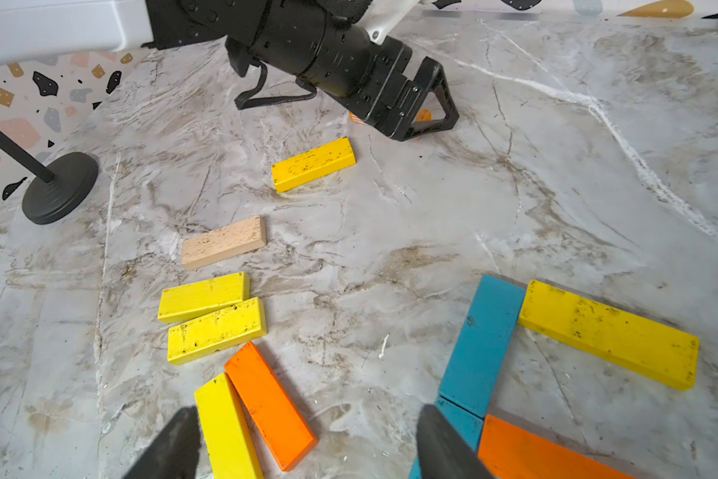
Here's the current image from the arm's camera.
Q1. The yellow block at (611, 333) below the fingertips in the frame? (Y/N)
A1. N.

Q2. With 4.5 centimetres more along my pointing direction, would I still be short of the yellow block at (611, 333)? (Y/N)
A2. Y.

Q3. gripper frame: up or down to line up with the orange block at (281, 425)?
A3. In the tool frame, the vertical direction toward the orange block at (281, 425) is down.

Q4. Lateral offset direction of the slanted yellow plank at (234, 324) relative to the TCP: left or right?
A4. Relative to my fingers, the slanted yellow plank at (234, 324) is on my left.

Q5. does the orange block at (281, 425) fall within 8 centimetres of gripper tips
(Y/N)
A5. N.

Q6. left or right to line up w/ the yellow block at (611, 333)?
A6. Measured against the claw, the yellow block at (611, 333) lies right.

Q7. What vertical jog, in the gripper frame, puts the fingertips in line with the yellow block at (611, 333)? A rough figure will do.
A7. For the arm to point straight at the yellow block at (611, 333), its up/down shift in the gripper's own frame is 7 centimetres down.

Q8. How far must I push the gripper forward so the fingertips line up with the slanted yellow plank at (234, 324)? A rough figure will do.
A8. Looking down the gripper's axis, the fingertips are behind the slanted yellow plank at (234, 324) by 18 centimetres.

